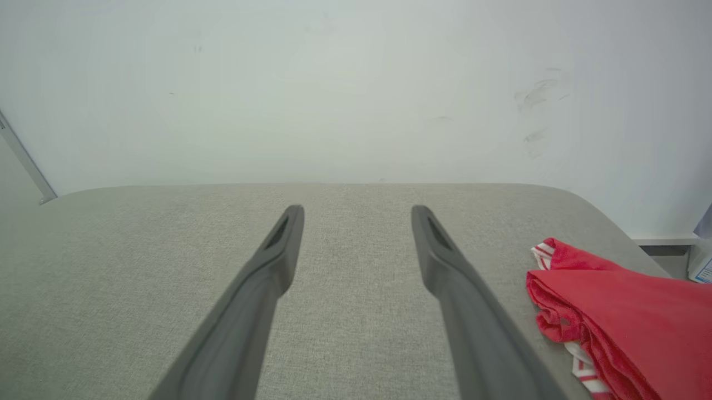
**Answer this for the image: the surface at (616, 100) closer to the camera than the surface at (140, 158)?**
yes

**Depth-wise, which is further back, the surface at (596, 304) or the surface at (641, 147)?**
the surface at (641, 147)

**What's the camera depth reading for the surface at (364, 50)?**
56.5 cm

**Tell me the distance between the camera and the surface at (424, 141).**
64.6 cm

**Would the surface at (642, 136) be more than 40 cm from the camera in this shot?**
yes

